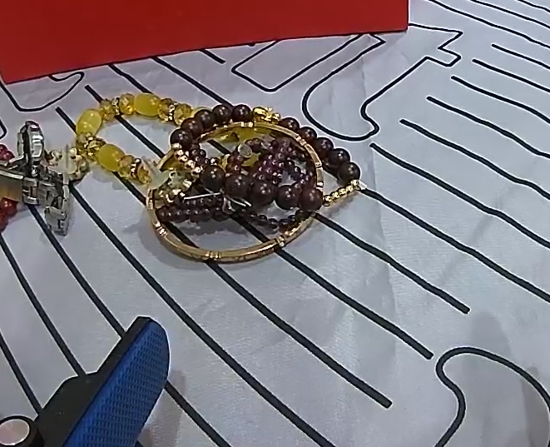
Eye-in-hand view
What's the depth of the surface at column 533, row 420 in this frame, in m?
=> The distance from the camera to the surface at column 533, row 420 is 0.116 m.
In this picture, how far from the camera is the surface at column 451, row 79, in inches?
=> Seen from the camera, the surface at column 451, row 79 lies at a depth of 8.2 in.
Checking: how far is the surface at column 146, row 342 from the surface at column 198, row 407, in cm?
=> The Euclidean distance from the surface at column 146, row 342 to the surface at column 198, row 407 measures 3.4 cm.
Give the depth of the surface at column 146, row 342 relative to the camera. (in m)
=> The surface at column 146, row 342 has a depth from the camera of 0.111 m.
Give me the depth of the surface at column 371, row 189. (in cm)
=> The distance between the lens and the surface at column 371, row 189 is 17.6 cm.
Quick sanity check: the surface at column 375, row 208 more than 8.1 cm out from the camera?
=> Yes.
